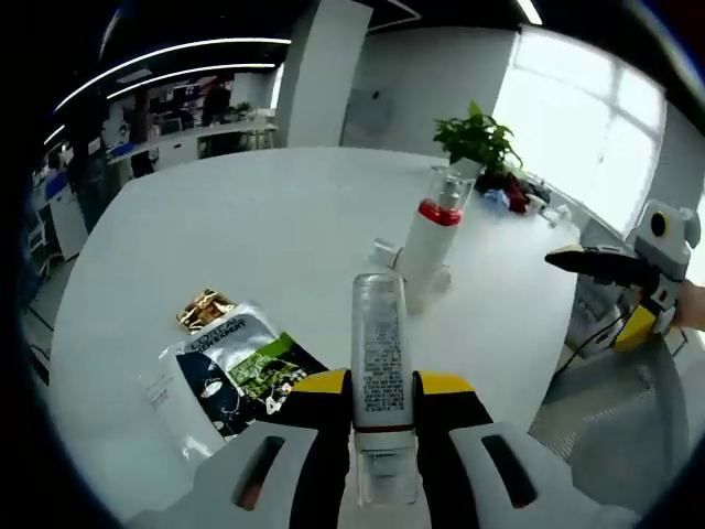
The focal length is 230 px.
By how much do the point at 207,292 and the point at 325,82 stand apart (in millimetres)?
2745

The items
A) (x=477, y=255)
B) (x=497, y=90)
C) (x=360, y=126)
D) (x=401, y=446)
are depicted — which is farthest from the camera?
(x=360, y=126)

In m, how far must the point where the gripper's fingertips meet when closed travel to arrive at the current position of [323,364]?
0.10

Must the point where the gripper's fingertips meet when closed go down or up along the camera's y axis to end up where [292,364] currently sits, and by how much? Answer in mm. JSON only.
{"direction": "down", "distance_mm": 34}

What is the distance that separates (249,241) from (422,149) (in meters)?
2.59

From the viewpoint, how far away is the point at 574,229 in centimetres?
107.4

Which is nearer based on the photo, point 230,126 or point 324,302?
point 324,302

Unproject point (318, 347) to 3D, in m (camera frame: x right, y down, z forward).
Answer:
(-0.056, 0.075, 0.217)

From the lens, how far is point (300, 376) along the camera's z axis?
18.5 centimetres

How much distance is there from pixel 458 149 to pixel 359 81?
293.7 cm

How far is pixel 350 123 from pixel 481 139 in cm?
284.2

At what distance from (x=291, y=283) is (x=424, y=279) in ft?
0.52

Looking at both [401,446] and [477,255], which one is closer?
[401,446]

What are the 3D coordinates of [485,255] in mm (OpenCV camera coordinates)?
(225, -34, 442)

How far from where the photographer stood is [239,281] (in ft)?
0.85

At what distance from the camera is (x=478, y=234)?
52.2cm

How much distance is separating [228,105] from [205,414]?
157.82 inches

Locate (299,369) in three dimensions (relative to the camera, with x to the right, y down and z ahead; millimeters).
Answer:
(-69, 88, 190)

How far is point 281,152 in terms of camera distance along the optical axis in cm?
84.2

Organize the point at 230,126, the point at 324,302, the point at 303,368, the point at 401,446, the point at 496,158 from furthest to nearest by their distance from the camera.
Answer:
the point at 230,126
the point at 496,158
the point at 324,302
the point at 303,368
the point at 401,446

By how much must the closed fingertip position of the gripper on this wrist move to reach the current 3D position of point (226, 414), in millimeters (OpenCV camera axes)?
(-120, 67, 10)

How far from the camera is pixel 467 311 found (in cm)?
30.1

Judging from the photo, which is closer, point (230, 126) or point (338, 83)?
point (230, 126)

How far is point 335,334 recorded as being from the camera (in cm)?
23.3

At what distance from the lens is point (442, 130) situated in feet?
2.79

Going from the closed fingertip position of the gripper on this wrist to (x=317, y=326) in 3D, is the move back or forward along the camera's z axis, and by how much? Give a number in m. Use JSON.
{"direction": "forward", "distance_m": 0.112}

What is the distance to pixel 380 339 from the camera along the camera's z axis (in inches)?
4.33
